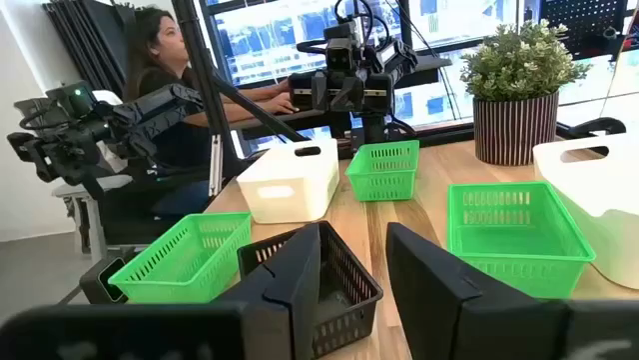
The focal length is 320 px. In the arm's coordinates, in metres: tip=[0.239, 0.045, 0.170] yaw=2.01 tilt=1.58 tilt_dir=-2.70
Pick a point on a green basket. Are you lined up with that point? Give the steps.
Green basket: pixel (515, 236)
Where the gripper would land if it went straight down: below the image
Error right in the image ≈ 0.191 m
Error up in the image ≈ 0.240 m
Image right, in the arm's axes = (cos(yaw), sin(yaw)) = (cos(2.01), sin(2.01)) = (-0.425, 0.905)
Image up, in the arm's axes = (-sin(yaw), cos(yaw)) = (-0.905, -0.425)
Move = error right * image right + error up * image up = 0.191 * (-0.425, 0.905) + 0.240 * (-0.905, -0.425) = (-0.298, 0.071) m
Target = tip + move = (0.239, 0.045) + (-0.298, 0.071) = (-0.059, 0.116) m
Distance to move = sqrt((-0.298)^2 + 0.071^2) = 0.306 m
Lined up (within 0.02 m)? 0.306 >= 0.02, so no
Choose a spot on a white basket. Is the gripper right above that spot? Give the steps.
White basket: pixel (287, 183)
Where the gripper would land if it went straight down: below the image
Error right in the image ≈ -0.080 m
Error up in the image ≈ 0.344 m
Image right, in the arm's axes = (cos(yaw), sin(yaw)) = (cos(2.01), sin(2.01)) = (-0.425, 0.905)
Image up, in the arm's axes = (-sin(yaw), cos(yaw)) = (-0.905, -0.425)
Move = error right * image right + error up * image up = -0.080 * (-0.425, 0.905) + 0.344 * (-0.905, -0.425) = (-0.277, -0.219) m
Target = tip + move = (0.239, 0.045) + (-0.277, -0.219) = (-0.038, -0.174) m
Distance to move = sqrt((-0.277)^2 + (-0.219)^2) = 0.353 m
Lined up (within 0.02 m)? 0.353 >= 0.02, so no
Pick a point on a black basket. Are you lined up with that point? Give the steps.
Black basket: pixel (351, 293)
Where the gripper would land if it went straight down: below the image
Error right in the image ≈ -0.010 m
Error up in the image ≈ 0.175 m
Image right, in the arm's axes = (cos(yaw), sin(yaw)) = (cos(2.01), sin(2.01)) = (-0.425, 0.905)
Image up, in the arm's axes = (-sin(yaw), cos(yaw)) = (-0.905, -0.425)
Move = error right * image right + error up * image up = -0.010 * (-0.425, 0.905) + 0.175 * (-0.905, -0.425) = (-0.154, -0.083) m
Target = tip + move = (0.239, 0.045) + (-0.154, -0.083) = (0.085, -0.038) m
Distance to move = sqrt((-0.154)^2 + (-0.083)^2) = 0.175 m
Lined up (within 0.02 m)? 0.175 >= 0.02, so no
